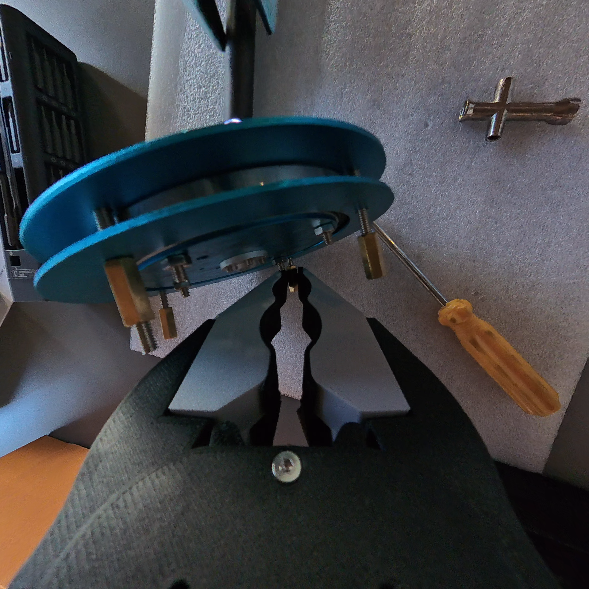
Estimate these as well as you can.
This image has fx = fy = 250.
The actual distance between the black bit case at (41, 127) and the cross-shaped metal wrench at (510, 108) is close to 10 inches.
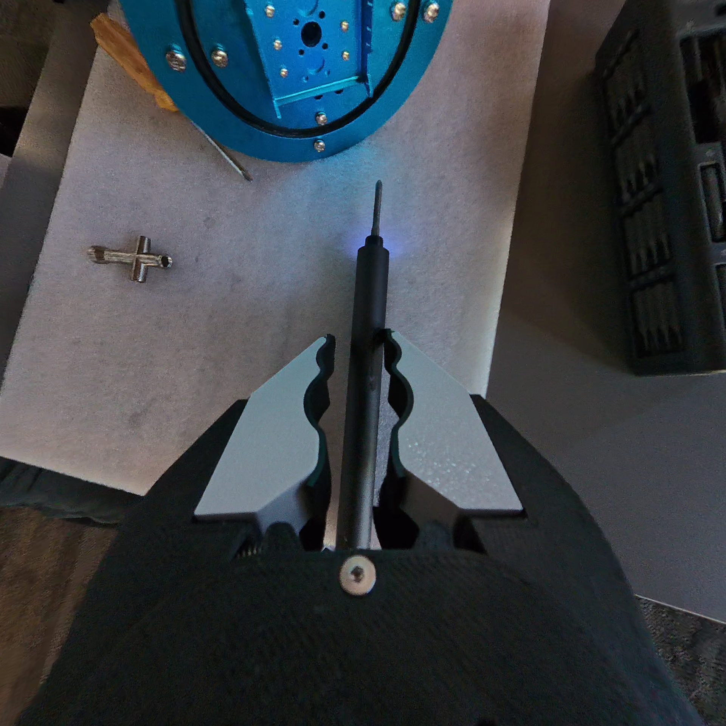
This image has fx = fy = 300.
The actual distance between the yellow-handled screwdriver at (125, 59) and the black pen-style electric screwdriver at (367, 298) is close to 8 inches.
